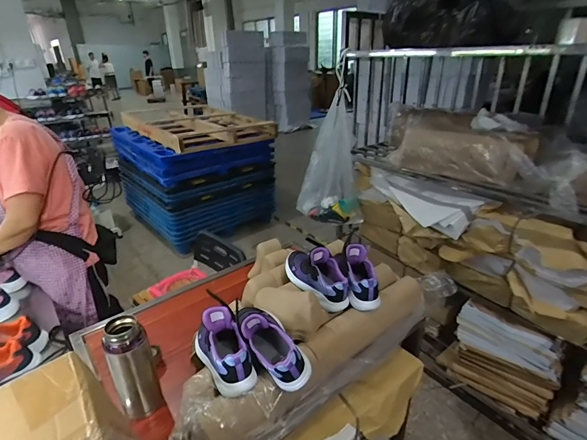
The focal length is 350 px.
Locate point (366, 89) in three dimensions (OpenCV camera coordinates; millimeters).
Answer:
(364, -646, 1725)

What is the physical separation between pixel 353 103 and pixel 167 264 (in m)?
1.826

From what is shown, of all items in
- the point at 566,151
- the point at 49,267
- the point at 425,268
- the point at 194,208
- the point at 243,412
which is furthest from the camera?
the point at 194,208

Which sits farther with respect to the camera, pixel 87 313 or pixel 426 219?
pixel 426 219

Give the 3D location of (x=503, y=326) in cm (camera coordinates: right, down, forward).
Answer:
(84.2, 42.8, 139.7)

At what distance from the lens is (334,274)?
892 millimetres

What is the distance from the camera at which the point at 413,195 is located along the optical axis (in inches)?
58.84

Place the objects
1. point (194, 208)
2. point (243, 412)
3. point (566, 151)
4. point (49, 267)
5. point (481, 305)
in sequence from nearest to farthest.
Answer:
point (243, 412), point (49, 267), point (566, 151), point (481, 305), point (194, 208)

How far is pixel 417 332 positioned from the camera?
1045mm

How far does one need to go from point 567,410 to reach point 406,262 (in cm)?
79.6

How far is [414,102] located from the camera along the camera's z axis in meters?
1.990

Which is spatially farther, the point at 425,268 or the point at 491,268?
the point at 425,268

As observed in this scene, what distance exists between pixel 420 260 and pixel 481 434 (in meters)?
0.746

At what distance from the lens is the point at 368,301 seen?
83.0cm

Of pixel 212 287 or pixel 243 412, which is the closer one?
pixel 243 412

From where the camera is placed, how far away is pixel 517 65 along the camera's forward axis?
1.401m

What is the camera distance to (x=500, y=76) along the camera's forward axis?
1.524 m

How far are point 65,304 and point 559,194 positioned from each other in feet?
5.516

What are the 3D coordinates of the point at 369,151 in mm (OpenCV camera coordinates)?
(412, -371, 1887)

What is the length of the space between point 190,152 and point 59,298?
1.541m

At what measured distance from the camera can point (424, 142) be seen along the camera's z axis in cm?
141.3

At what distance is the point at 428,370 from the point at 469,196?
0.889 meters

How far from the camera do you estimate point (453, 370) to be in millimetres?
1532
